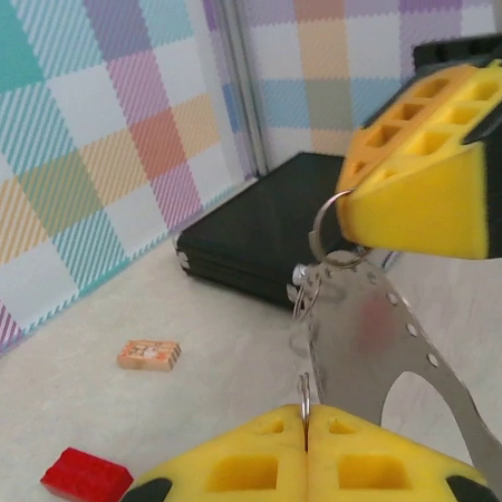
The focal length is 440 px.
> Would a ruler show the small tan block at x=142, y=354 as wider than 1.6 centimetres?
yes
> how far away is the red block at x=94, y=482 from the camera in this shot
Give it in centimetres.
The red block at x=94, y=482 is at a depth of 33.7 centimetres.
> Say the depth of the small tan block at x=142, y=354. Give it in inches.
The range from the camera to the small tan block at x=142, y=354 is 18.0 inches.
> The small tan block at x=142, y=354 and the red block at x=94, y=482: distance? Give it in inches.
The straight-line distance between the small tan block at x=142, y=354 and the red block at x=94, y=482 is 5.6 inches.
